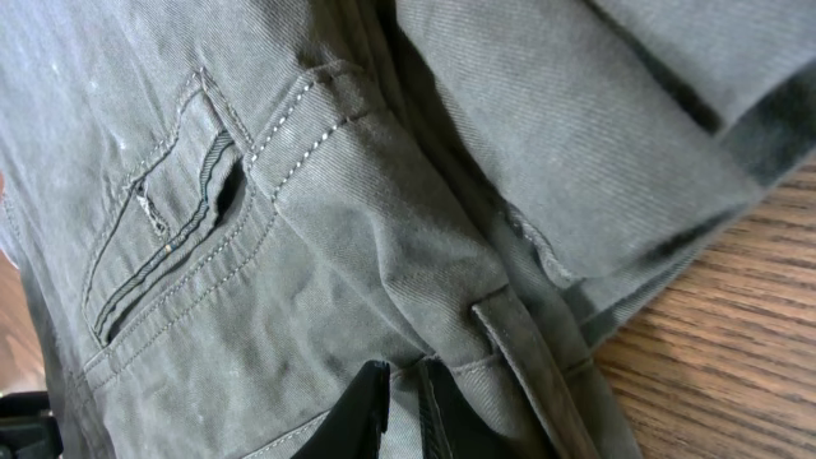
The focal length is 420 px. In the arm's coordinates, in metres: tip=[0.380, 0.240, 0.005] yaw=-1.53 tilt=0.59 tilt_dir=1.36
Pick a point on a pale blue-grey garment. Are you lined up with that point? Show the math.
Pale blue-grey garment: pixel (568, 134)
Where the gripper would land: (421, 363)
Offset right in the picture ≈ 0.027 m
Offset up in the picture ≈ 0.056 m
Picture right, in the arm's axes = (cos(yaw), sin(yaw)) = (cos(-1.53), sin(-1.53)) = (0.041, -0.999)
Picture up, in the arm's axes = (-sin(yaw), cos(yaw)) = (0.999, 0.041)
Move = offset right × picture right + offset up × picture up = 0.027 × (0.041, -0.999) + 0.056 × (0.999, 0.041) = (0.057, -0.025) m
New position = tip + move = (0.380, 0.240) + (0.057, -0.025) = (0.437, 0.215) m
Distance to move = √(0.057² + (-0.025)²) = 0.062 m
Lined up (within 0.02 m)? 0.062 ≥ 0.02, so no
